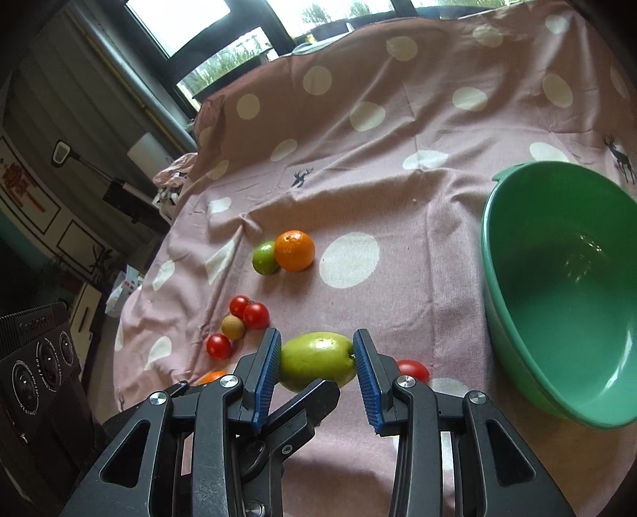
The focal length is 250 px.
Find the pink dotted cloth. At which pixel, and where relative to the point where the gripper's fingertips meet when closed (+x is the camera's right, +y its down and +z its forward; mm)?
[398, 158], offset (116, -202, 186)

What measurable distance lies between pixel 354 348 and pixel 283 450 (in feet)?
0.192

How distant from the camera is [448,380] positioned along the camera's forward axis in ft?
0.458

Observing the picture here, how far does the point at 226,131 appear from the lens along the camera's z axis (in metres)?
0.541

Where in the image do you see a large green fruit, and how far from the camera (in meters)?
(317, 360), 0.114 meters

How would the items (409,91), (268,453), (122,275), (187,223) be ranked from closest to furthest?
(268,453)
(409,91)
(187,223)
(122,275)

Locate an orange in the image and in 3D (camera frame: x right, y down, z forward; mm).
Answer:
(294, 250), at (-24, -24, 257)

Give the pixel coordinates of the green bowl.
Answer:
[513, 318]

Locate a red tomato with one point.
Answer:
(413,370)

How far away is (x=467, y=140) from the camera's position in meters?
0.275

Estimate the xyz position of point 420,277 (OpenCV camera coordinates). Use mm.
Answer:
(90, 4, 202)

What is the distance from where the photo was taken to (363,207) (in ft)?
0.901

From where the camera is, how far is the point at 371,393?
78 millimetres

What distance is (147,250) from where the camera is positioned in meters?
1.604

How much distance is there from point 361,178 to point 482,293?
20.2 cm

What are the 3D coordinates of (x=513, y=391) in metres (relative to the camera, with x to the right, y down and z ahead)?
(0.140, 0.085, 0.119)

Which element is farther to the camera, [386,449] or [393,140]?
[393,140]

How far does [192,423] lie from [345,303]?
186 millimetres

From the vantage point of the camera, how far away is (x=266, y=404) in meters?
0.077

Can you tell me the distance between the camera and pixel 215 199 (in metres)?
0.490

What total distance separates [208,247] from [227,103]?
1.371ft

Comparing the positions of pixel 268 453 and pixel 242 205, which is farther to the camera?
pixel 242 205

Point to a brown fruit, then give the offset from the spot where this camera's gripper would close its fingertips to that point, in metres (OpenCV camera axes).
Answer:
[233,326], offset (-0.093, 0.022, 0.125)
